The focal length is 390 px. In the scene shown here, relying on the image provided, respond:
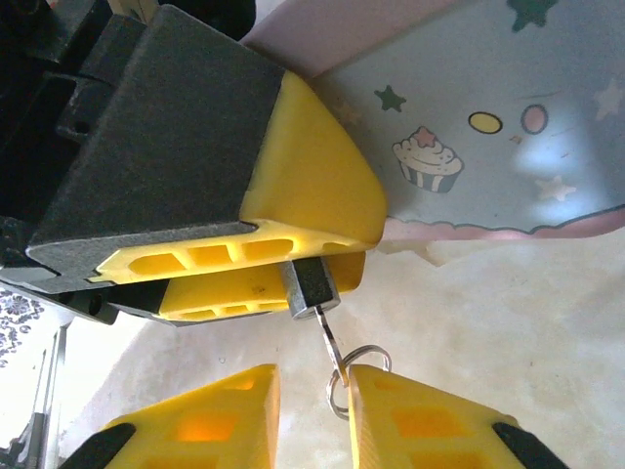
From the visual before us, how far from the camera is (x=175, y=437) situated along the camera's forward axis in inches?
2.41

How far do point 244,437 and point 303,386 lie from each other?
4.07 inches

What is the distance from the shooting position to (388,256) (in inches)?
6.35

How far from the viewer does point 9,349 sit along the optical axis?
0.582 meters

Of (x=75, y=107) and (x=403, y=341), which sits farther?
(x=403, y=341)

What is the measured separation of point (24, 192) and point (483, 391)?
122 mm

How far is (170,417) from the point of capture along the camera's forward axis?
0.066 m

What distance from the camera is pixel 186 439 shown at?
61 mm

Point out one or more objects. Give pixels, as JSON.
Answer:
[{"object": "tin", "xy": [488, 147]}, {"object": "wire ring", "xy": [359, 358]}]

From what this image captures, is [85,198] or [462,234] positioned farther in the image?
[462,234]

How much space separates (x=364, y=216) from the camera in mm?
87

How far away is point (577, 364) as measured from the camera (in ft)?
0.310

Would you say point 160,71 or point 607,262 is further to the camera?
point 607,262

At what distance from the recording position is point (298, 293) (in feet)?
0.297

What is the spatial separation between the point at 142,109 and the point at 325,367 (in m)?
0.119

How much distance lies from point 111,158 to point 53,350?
623 mm

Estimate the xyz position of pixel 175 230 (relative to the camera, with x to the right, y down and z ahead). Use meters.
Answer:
(-0.024, -0.001, 0.066)

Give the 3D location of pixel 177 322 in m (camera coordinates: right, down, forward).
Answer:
(-0.045, 0.028, 0.126)
